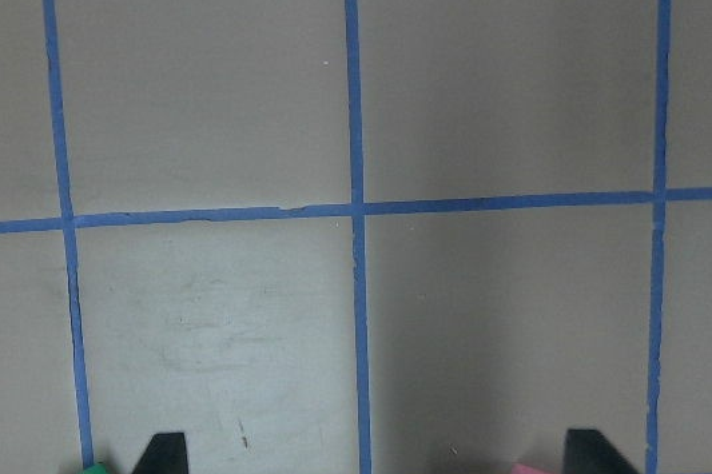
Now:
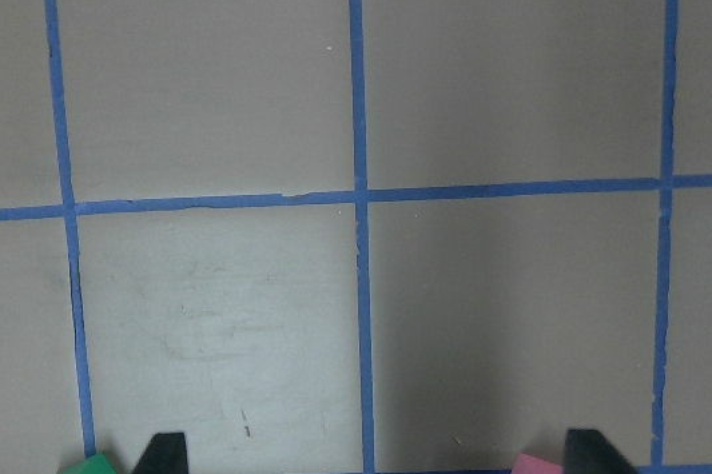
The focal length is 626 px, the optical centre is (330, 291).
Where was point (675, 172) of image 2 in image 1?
[668, 186]
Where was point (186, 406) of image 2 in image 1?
[184, 417]
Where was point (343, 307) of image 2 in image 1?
[340, 319]
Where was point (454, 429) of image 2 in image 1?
[451, 439]
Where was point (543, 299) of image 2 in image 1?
[538, 311]
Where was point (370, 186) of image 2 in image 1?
[366, 199]
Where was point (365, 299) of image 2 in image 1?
[362, 311]
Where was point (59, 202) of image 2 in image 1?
[58, 214]
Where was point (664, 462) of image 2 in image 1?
[658, 472]
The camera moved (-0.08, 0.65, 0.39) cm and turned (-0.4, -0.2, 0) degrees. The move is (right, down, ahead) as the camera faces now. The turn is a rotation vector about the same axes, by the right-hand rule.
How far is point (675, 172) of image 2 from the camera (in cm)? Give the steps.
In image 1: (668, 186)
Lens distortion: small
Corrected for the turn = (668, 186) rotated by (0.4, 0.2, 0) degrees = (671, 181)
Shift in y = 181 - 172 = 9 px, too small to triangulate
Depth: about 48.7 cm
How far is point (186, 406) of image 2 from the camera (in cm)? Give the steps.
In image 1: (184, 417)
Lens distortion: small
Corrected for the turn = (184, 417) rotated by (0.4, 0.2, 0) degrees = (187, 412)
Shift in y = 412 - 406 = 6 px, too small to triangulate
Depth: about 52.8 cm
